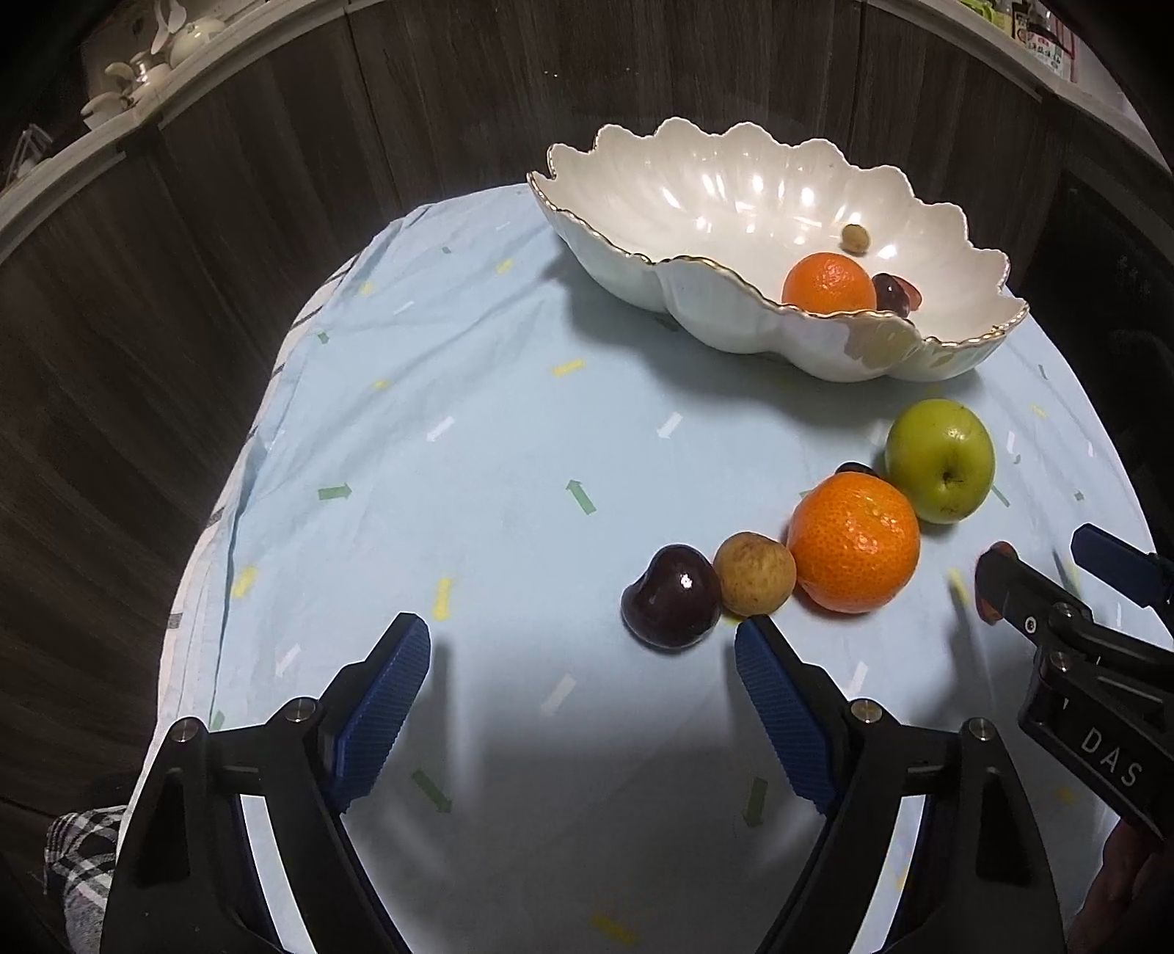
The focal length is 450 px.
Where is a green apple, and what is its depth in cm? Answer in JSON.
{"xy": [939, 452], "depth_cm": 12.1}
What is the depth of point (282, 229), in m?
0.46
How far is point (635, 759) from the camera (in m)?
0.11
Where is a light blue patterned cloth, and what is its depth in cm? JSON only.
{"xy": [462, 376], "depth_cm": 19.8}
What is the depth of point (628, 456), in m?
0.17
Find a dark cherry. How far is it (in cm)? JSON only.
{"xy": [670, 607], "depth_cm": 11.8}
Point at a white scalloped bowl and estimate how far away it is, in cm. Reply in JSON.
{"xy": [690, 223], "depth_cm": 26.6}
